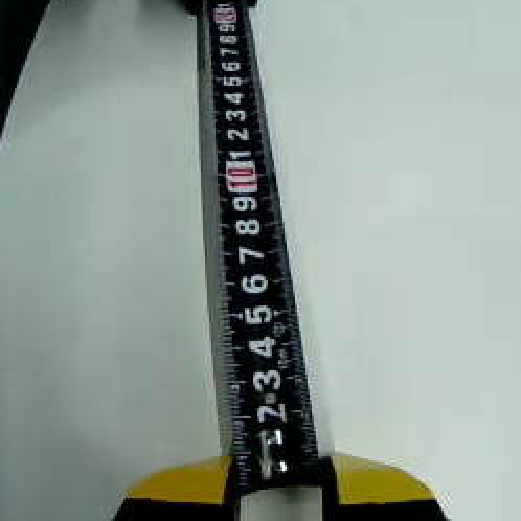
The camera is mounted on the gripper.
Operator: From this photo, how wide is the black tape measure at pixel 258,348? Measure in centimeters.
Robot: 2.5 cm.
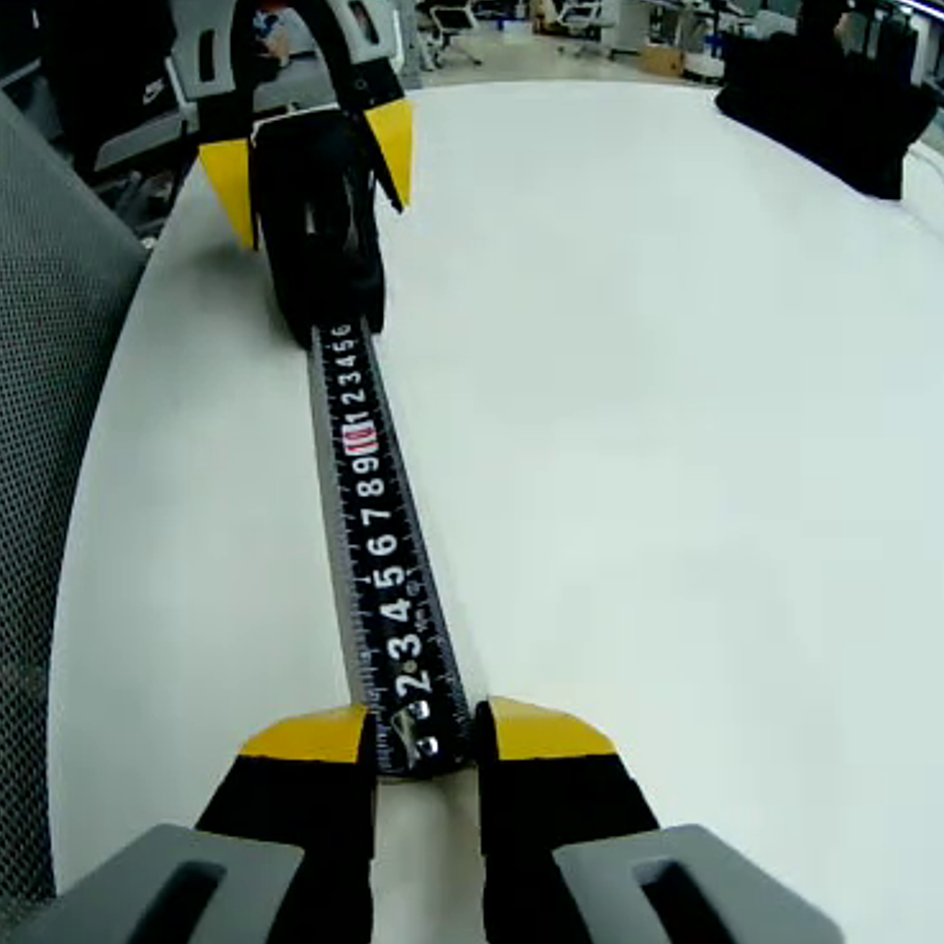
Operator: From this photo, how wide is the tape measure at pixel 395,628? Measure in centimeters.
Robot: 2.5 cm.
